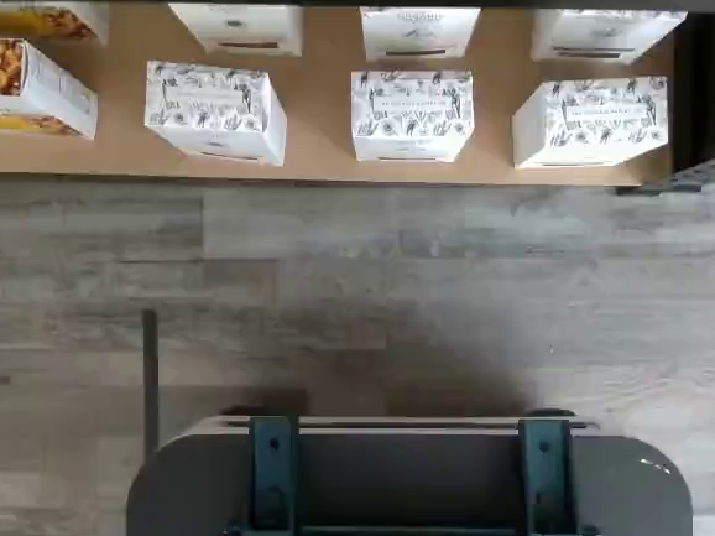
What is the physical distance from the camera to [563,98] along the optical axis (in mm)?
734

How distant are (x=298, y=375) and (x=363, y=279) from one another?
15.6cm

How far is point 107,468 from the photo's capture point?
1.01 meters

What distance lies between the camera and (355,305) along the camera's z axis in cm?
99.2

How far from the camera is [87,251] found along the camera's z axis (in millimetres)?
999

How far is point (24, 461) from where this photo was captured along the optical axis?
1010 mm

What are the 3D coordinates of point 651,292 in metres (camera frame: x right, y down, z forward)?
(0.385, 0.033, 0.983)

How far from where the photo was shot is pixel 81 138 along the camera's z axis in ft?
2.99

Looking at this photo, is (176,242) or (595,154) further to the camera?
(176,242)

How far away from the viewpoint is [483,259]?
985 millimetres

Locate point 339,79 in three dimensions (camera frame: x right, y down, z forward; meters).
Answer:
(-0.022, -0.227, 0.907)

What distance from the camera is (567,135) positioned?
0.73 metres

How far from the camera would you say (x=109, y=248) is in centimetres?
99.8

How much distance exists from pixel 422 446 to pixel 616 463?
0.18 m

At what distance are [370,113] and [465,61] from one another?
22.5cm

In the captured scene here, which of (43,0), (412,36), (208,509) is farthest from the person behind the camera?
(412,36)

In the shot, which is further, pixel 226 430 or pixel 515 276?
pixel 515 276

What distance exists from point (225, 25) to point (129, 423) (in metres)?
0.53

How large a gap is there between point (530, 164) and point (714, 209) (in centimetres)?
29.5

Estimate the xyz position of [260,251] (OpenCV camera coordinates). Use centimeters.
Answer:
(-13.0, -2.1, 99.4)

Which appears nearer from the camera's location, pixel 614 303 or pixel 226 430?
pixel 226 430

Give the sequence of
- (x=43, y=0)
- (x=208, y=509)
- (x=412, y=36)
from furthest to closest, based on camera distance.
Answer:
1. (x=412, y=36)
2. (x=208, y=509)
3. (x=43, y=0)

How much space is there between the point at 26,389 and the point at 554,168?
2.444 feet
